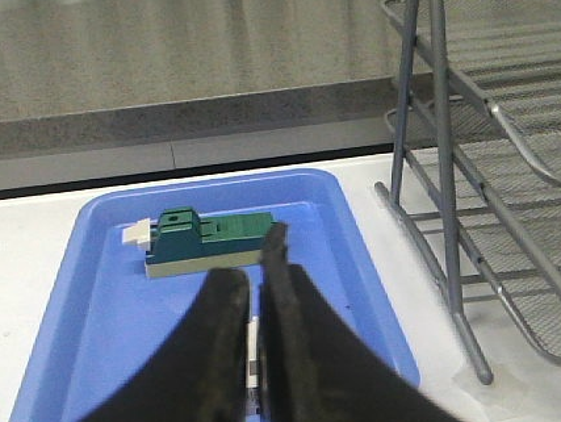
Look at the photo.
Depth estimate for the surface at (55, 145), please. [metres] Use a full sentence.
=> Along the camera's viewing axis, the surface at (55, 145) is 0.71 m out.
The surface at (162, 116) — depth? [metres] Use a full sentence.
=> The camera is separated from the surface at (162, 116) by 0.71 m.
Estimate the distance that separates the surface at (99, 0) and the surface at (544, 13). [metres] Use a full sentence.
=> As the crow flies, the surface at (99, 0) to the surface at (544, 13) is 0.91 m.
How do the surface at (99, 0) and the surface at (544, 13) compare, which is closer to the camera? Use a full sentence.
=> Weighing the surface at (99, 0) against the surface at (544, 13) for camera distance, the nearer is the surface at (544, 13).
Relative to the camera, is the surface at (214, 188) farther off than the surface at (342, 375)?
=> Yes
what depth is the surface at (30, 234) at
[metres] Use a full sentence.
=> The picture puts the surface at (30, 234) at a depth of 0.67 m.
